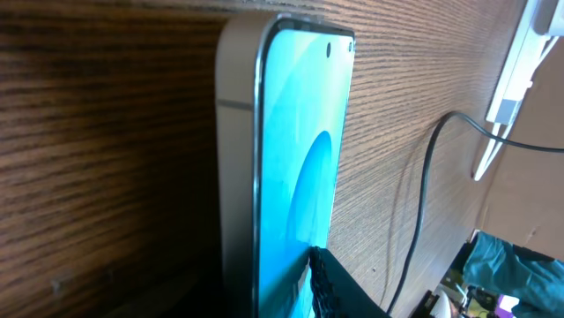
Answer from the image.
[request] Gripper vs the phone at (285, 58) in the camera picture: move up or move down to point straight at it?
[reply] Up.
